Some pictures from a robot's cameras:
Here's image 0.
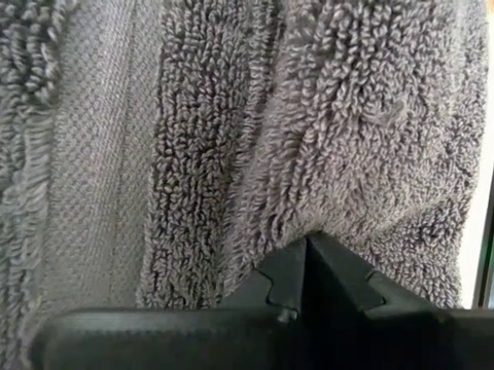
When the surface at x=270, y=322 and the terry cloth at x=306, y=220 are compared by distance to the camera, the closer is the surface at x=270, y=322.
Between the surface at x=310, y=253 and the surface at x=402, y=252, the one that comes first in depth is the surface at x=310, y=253.
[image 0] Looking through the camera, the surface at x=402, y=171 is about 10.5 cm away.
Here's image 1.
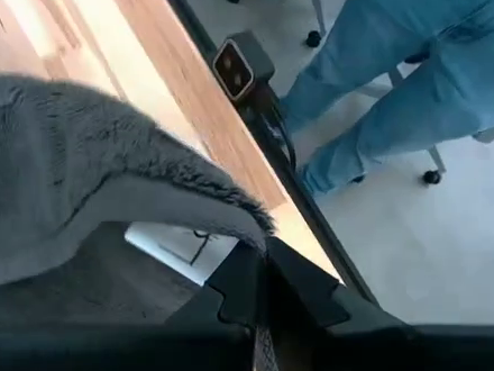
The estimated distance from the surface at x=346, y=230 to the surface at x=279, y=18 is 89.7 cm.
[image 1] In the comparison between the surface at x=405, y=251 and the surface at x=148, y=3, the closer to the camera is the surface at x=148, y=3.
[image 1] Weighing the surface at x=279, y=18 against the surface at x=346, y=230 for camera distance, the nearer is the surface at x=346, y=230.
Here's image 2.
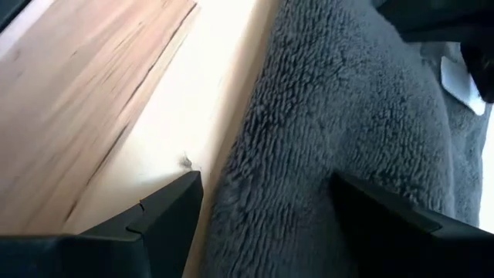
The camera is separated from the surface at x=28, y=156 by 7.9 cm.
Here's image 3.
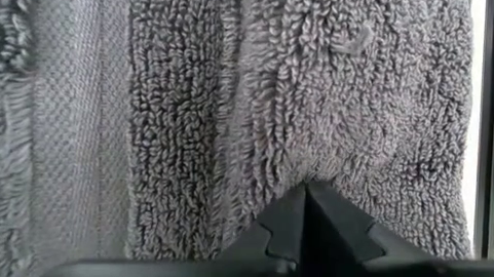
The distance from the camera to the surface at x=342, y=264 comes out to 6.7 cm.
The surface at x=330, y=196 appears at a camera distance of 8.8 cm.
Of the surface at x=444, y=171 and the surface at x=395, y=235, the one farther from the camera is the surface at x=444, y=171.
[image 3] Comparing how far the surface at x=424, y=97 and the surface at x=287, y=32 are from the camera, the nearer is the surface at x=287, y=32.
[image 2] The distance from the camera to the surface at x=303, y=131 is 11.3 cm.
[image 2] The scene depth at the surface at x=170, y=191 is 8.0 cm.
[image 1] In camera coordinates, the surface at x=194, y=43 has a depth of 37.4 cm.
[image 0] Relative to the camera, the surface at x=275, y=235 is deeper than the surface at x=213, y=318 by 6.5 cm.
